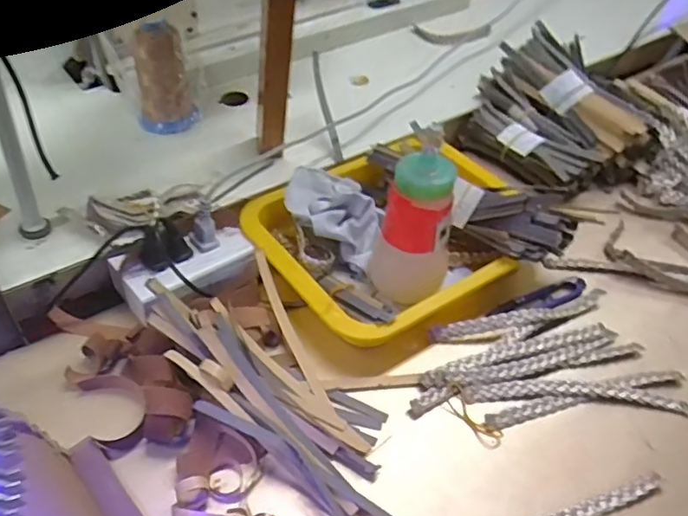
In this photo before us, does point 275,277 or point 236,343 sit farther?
point 275,277

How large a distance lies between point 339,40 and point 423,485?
0.595m

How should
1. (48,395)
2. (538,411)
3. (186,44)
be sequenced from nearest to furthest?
(48,395), (538,411), (186,44)

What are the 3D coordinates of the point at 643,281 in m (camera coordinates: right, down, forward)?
(0.272, 0.025, 0.578)

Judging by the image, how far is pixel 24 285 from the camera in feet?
1.500

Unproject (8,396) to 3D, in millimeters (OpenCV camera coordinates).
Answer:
(-262, 108, 409)

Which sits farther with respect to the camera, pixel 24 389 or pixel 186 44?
pixel 186 44

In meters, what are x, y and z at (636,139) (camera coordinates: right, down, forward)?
(0.301, -0.120, 0.674)

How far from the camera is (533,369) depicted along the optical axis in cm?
48.6

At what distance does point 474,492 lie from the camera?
15.94 inches

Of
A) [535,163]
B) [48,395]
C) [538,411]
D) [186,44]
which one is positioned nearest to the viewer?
[48,395]

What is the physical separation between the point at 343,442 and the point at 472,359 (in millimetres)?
133

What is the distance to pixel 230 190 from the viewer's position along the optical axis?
0.572 metres

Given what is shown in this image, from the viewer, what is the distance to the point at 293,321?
0.503 metres

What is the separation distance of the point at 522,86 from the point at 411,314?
14.87 inches

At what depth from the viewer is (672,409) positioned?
477mm

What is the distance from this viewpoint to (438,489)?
0.405m

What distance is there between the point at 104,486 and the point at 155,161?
36.6 cm

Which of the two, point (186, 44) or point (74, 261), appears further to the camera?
point (186, 44)

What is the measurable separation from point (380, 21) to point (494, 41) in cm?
16.9

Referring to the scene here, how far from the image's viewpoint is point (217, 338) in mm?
422

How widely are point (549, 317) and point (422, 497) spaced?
20.8 centimetres

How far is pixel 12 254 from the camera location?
47.9cm
